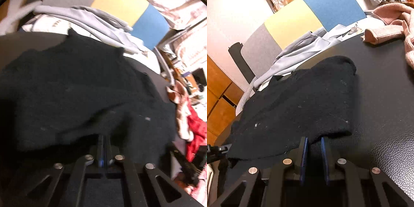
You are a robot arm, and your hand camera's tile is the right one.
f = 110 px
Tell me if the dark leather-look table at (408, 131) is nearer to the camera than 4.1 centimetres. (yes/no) no
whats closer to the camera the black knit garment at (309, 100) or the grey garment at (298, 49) black knit garment
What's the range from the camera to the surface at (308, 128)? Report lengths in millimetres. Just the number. 145
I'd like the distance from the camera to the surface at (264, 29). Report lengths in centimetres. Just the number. 76.4
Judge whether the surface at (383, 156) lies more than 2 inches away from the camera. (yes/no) yes
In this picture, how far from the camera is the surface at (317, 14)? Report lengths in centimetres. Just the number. 66.1
